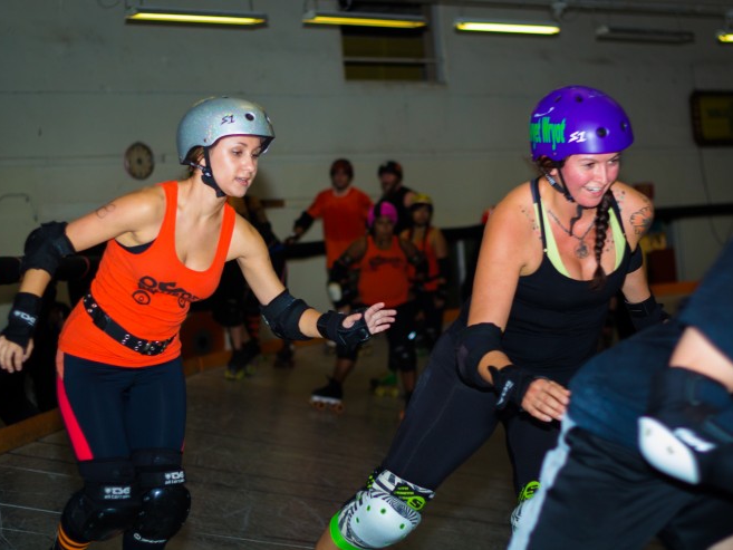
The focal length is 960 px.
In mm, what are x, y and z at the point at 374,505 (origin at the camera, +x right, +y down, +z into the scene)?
(21, 618, 2568)

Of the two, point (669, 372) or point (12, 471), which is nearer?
point (669, 372)

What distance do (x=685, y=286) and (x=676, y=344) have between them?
1079 cm

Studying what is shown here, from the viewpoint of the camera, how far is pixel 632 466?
5.63 ft

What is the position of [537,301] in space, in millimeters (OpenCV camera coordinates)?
(447, 70, 2515)

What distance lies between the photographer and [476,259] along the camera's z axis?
9.00 feet

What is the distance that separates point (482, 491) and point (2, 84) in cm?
569

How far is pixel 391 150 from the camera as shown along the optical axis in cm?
1025

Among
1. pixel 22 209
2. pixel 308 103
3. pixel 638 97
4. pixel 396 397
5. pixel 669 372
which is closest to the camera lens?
pixel 669 372

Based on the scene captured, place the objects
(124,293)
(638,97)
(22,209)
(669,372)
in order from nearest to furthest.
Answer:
1. (669,372)
2. (124,293)
3. (22,209)
4. (638,97)

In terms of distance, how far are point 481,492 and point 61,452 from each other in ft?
6.99

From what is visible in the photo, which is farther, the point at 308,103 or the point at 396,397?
the point at 308,103

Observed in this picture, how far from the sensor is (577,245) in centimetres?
248

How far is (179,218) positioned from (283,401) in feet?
12.3

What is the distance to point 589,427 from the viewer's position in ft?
5.78

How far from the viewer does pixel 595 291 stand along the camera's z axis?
8.10 ft

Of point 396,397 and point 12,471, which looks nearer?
point 12,471

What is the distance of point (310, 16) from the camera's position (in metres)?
8.05

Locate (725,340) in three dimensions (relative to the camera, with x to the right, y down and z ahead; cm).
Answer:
(55, 10, 146)

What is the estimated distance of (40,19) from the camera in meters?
8.22

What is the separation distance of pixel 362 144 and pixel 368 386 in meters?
3.66

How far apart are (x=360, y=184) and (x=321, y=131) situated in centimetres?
70

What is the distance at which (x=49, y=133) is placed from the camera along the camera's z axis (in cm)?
830
